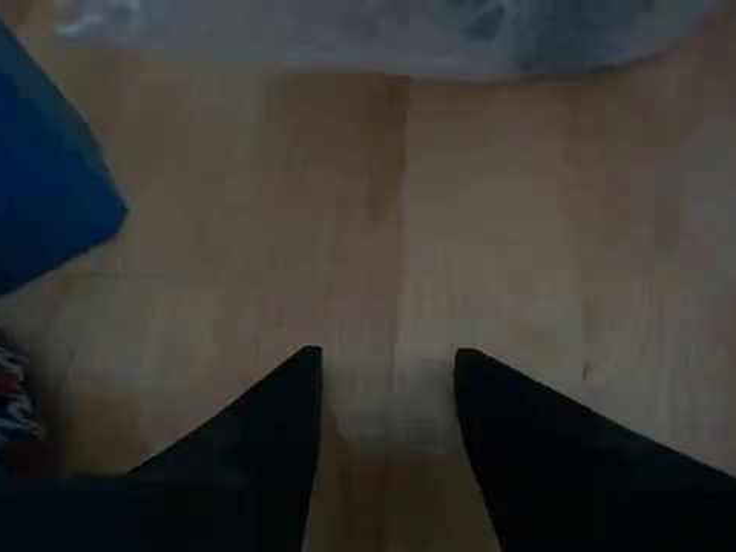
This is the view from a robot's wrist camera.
<question>Please tell me the depth of the spot at pixel (647, 103) as seen from the camera.
[a] 10 centimetres
[b] 20 centimetres
[c] 7 centimetres
[d] 14 centimetres</question>
<answer>d</answer>
<question>Need depth of the spot at pixel (362, 425) from the camera.
[a] 11 centimetres
[b] 20 centimetres</question>
<answer>a</answer>
<question>What depth does the camera see the spot at pixel (726, 103) at?
[a] 14 centimetres
[b] 7 centimetres
[c] 3 centimetres
[d] 30 centimetres</question>
<answer>a</answer>
<question>Need depth of the spot at pixel (71, 166) from the camera.
[a] 11 centimetres
[b] 6 centimetres</question>
<answer>a</answer>
<question>Tell me if the spot at pixel (80, 305) is beyond 7.6 centimetres from the camera.
[a] No
[b] Yes</question>
<answer>b</answer>
<question>Tell me how far into the scene the spot at pixel (167, 330) sits, measured from the camera.
[a] 12 centimetres
[b] 16 centimetres
[c] 8 centimetres</question>
<answer>a</answer>
<question>Depth of the spot at pixel (661, 203) from the viewer?
[a] 7 centimetres
[b] 13 centimetres</question>
<answer>b</answer>
